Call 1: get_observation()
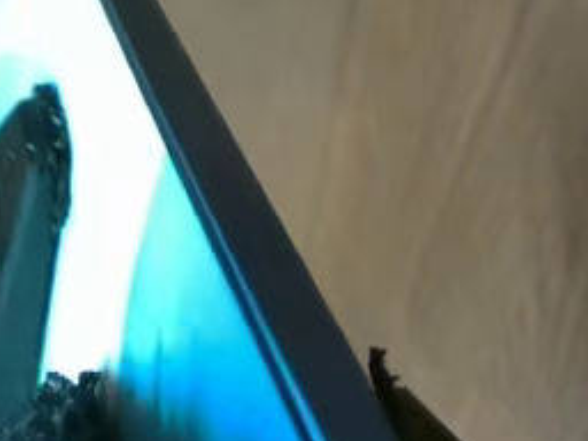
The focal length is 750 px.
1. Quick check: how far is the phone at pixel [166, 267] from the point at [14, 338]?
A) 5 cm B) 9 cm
A
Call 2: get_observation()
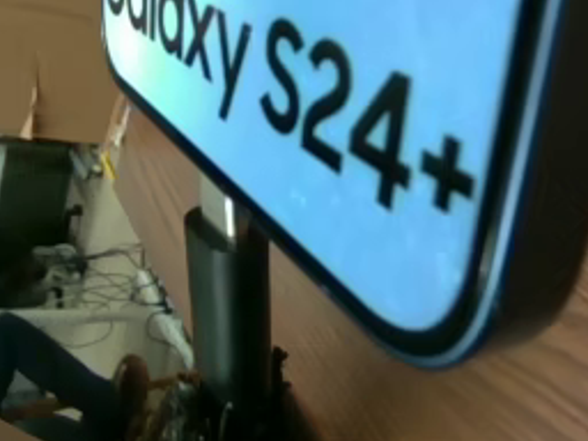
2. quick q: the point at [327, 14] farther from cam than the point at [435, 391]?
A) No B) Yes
A
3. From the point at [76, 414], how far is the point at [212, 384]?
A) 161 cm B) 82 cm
A
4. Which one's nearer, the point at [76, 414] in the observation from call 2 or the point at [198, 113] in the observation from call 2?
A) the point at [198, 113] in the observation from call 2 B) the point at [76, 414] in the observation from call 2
A
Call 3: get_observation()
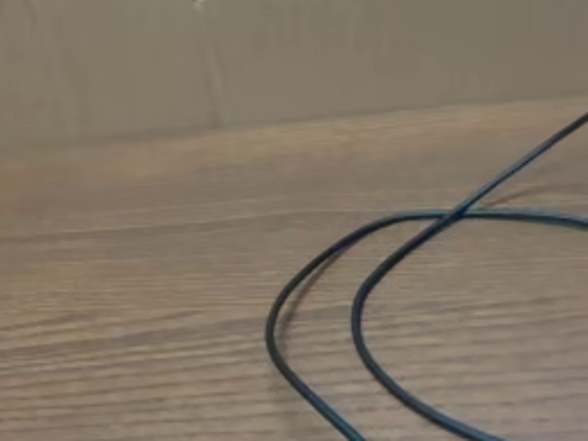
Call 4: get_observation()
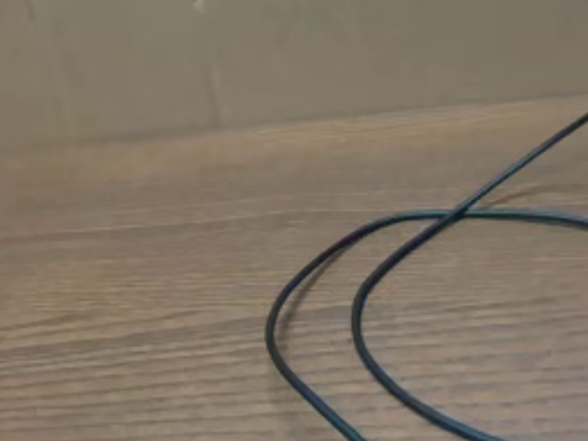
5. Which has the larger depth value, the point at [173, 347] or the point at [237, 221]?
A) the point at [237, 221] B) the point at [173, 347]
A
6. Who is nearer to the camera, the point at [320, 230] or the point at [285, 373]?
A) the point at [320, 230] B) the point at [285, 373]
B
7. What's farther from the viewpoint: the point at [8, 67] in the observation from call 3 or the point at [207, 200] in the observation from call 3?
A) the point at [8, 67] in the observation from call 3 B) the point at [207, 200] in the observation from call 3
A
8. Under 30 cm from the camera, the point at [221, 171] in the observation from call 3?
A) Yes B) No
B
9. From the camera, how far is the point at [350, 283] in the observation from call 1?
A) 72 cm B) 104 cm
A
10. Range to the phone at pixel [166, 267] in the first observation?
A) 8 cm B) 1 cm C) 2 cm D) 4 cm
A
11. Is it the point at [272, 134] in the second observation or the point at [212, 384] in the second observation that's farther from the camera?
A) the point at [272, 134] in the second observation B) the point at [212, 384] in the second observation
B
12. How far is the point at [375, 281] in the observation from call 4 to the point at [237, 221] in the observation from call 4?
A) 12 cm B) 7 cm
A
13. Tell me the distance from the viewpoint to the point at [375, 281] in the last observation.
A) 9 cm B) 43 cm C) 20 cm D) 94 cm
B
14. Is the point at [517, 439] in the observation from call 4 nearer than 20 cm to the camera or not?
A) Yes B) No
B
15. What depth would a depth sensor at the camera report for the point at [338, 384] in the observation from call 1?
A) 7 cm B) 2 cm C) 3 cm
A
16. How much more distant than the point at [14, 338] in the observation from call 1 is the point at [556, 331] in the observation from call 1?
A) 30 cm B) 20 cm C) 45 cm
A
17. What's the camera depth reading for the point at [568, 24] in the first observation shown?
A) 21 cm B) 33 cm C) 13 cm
B
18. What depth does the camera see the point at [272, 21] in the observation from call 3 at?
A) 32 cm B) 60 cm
B
